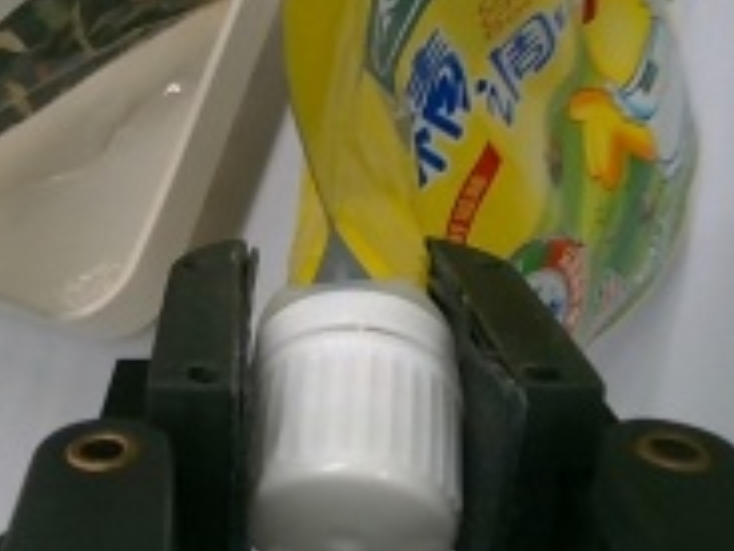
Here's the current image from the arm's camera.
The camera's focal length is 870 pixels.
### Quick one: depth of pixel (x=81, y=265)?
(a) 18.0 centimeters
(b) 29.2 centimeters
b

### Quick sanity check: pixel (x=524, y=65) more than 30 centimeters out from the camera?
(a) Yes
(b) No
b

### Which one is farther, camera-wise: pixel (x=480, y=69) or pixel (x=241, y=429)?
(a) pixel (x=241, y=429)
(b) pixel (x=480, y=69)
b

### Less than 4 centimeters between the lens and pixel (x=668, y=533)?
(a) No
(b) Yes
a

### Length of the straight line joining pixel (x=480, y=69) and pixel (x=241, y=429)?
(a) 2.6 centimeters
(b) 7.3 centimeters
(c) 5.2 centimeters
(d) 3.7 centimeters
b

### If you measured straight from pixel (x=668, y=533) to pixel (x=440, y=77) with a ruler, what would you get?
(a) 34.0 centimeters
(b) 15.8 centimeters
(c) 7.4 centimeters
c

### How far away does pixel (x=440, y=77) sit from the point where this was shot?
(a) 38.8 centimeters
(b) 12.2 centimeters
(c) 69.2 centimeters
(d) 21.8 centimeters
b

